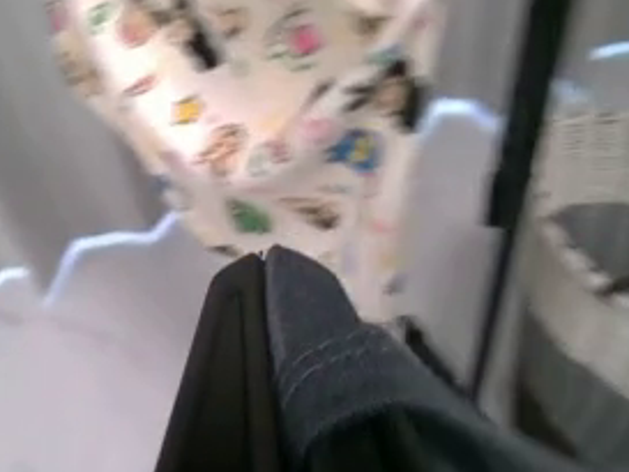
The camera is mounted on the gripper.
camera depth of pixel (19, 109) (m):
1.20
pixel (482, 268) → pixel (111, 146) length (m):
0.69
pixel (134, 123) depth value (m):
0.62
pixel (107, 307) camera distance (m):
1.35
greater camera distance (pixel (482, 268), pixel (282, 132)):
pixel (482, 268)
